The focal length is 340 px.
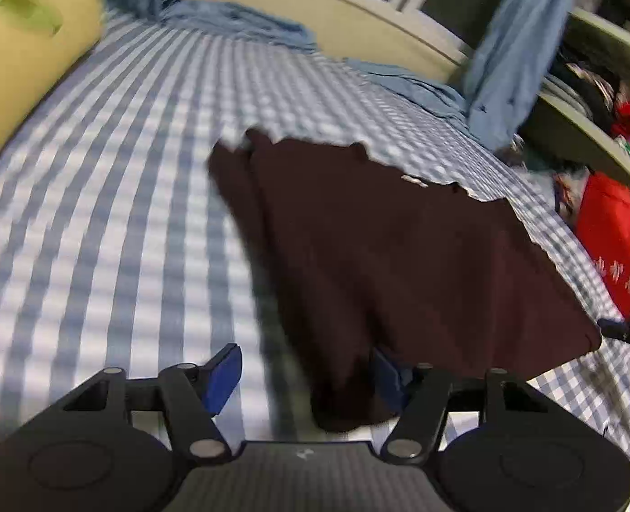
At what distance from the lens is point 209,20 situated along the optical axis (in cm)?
76.4

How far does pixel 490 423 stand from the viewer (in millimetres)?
62

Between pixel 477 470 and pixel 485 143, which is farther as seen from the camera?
pixel 485 143

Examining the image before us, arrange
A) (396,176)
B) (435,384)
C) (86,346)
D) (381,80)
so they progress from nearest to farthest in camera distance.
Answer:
(435,384), (86,346), (396,176), (381,80)

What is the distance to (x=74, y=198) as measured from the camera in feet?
0.67

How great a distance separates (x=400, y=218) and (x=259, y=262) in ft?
0.57

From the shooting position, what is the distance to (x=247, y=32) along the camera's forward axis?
82.4cm

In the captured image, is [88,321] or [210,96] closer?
[88,321]

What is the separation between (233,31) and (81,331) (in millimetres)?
951

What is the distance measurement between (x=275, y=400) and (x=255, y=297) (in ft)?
0.24

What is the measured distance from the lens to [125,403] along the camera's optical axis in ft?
0.23

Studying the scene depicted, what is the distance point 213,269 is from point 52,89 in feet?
1.16

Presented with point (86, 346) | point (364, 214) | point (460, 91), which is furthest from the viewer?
point (460, 91)

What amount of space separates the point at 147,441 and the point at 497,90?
145.6 cm

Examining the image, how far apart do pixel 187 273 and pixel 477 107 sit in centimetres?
131.4

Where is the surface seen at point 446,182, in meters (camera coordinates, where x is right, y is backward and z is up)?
(0.236, -0.564, 0.132)

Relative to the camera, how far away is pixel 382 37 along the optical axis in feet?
3.61

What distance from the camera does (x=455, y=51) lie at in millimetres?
1176

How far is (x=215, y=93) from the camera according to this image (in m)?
0.43

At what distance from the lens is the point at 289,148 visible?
1.185 feet

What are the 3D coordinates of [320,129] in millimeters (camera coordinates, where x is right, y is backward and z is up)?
(9, -479, 189)

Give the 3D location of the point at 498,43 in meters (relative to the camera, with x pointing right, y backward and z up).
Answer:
(0.742, -1.007, 0.863)

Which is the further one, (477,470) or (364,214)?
(364,214)
